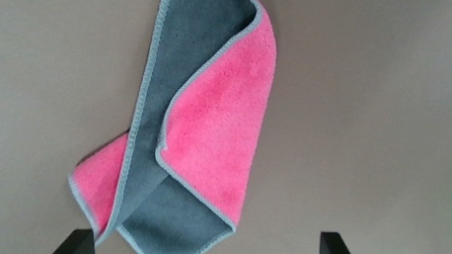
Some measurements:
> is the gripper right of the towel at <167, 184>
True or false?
true
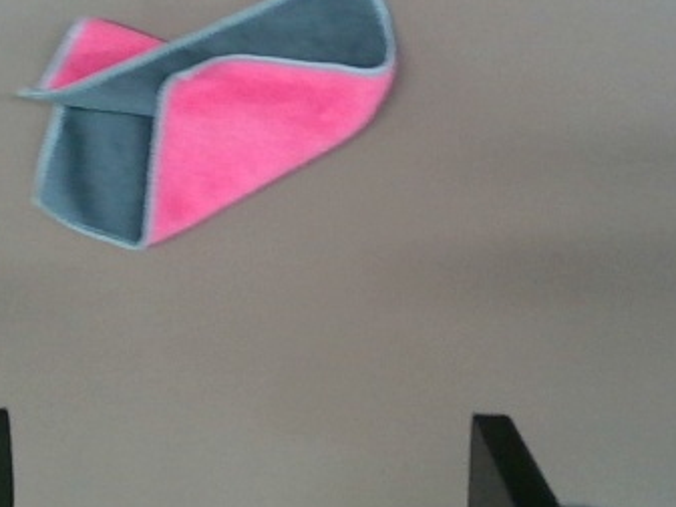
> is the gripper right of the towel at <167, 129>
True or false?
true
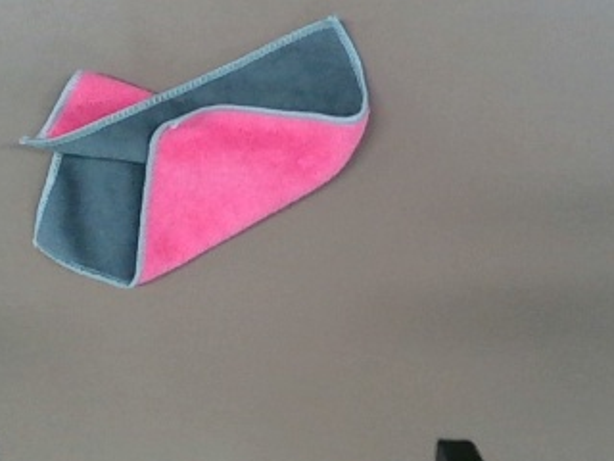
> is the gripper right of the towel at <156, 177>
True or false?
true
